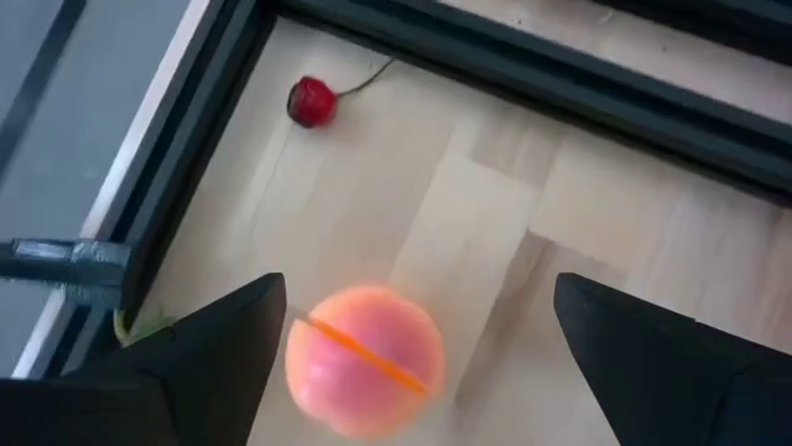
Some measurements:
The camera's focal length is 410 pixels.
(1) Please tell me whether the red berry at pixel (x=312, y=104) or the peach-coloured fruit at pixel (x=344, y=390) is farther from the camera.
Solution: the red berry
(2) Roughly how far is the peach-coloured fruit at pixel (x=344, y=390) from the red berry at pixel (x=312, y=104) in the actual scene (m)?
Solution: approx. 0.108 metres
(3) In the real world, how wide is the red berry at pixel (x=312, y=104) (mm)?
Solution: approx. 20 millimetres
